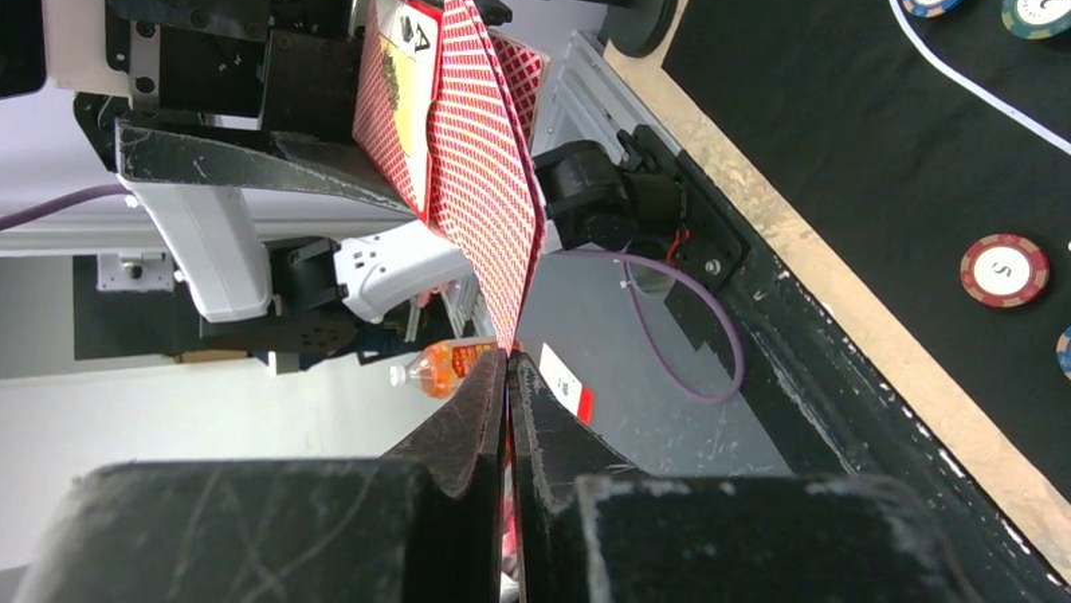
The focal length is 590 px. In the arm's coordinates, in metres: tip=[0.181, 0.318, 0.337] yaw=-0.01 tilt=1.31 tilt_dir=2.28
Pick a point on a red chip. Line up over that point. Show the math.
Red chip: pixel (1005, 270)
Going straight down, the gripper lands: right of the picture
Gap right in the picture: about -0.049 m
Gap up in the picture: about 0.037 m
Picture right, in the arm's axes = (cos(yaw), sin(yaw)) = (cos(-0.01), sin(-0.01)) = (1.000, -0.010)
Picture up, in the arm's axes = (-sin(yaw), cos(yaw)) = (0.010, 1.000)
Move = gap right * picture right + gap up * picture up = -0.049 * (1.000, -0.010) + 0.037 * (0.010, 1.000) = (-0.049, 0.037) m
Goal = tip + move = (0.181, 0.318) + (-0.049, 0.037) = (0.132, 0.355) m
Length of the move = sqrt((-0.049)^2 + 0.037^2) = 0.061 m
Lined up already (within 0.02 m)? 0.061 >= 0.02, so no
